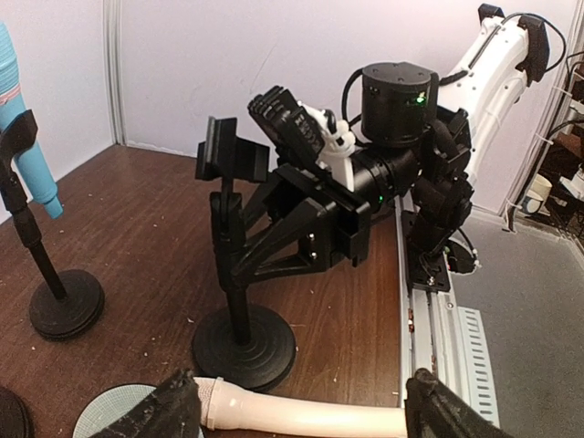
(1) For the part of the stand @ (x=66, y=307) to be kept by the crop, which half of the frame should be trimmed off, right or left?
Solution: Right
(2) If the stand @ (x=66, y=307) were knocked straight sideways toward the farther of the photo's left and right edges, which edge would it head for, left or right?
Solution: Right
